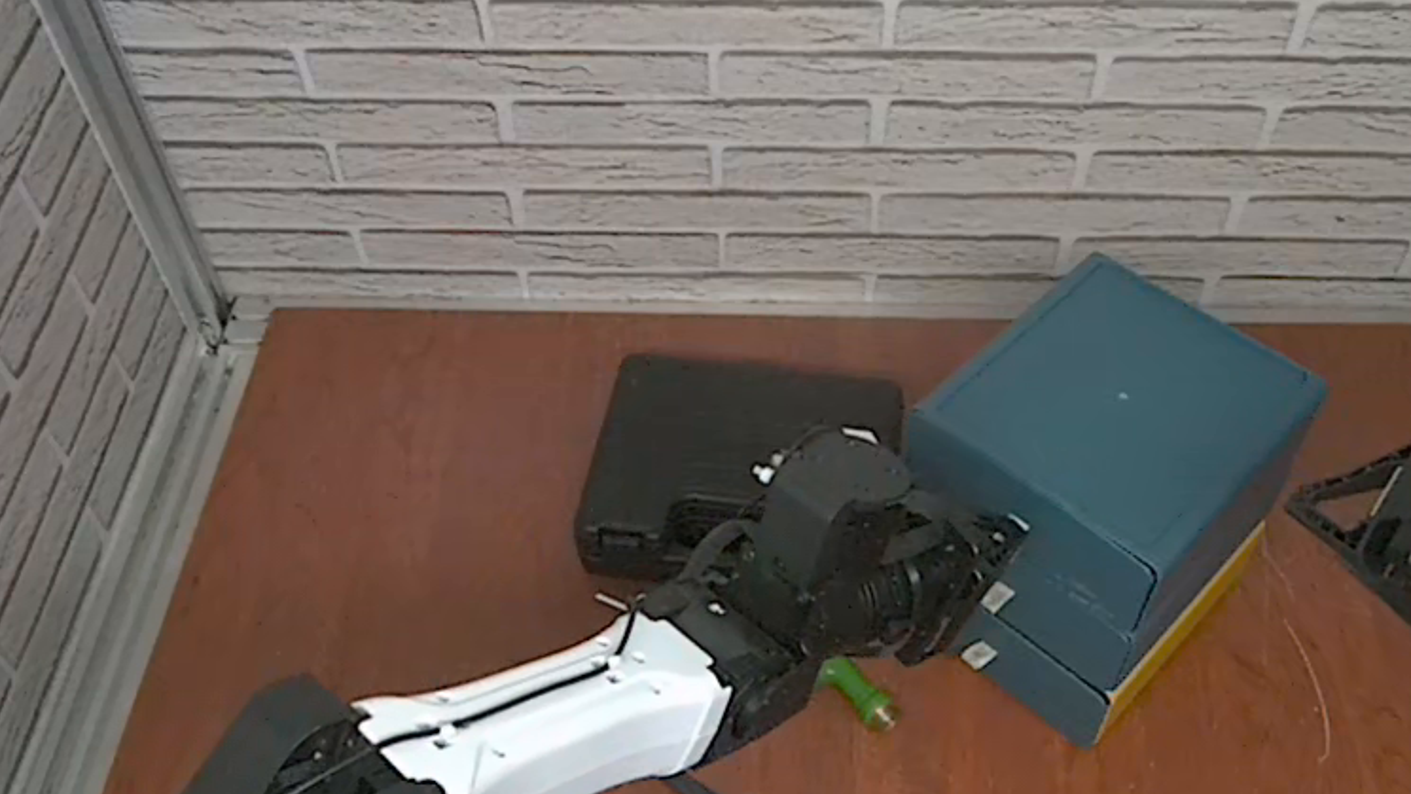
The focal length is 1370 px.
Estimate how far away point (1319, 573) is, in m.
1.063
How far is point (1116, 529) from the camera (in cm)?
80.8
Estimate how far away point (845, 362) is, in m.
1.199
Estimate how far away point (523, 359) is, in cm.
120.6
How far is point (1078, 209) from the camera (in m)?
1.178
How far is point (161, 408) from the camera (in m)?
1.209
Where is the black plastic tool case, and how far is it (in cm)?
(650, 427), 108.8 cm
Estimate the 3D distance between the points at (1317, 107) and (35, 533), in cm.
103.8
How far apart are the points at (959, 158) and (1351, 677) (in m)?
0.509
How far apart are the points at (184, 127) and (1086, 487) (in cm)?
78.8
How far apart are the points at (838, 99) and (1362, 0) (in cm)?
40.2
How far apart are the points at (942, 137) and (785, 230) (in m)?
0.162
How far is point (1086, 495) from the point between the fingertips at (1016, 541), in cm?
5.2
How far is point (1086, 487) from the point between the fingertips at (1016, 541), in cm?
5.4
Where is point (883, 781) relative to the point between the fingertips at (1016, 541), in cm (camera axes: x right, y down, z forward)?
-7.5, 17.5, 10.6
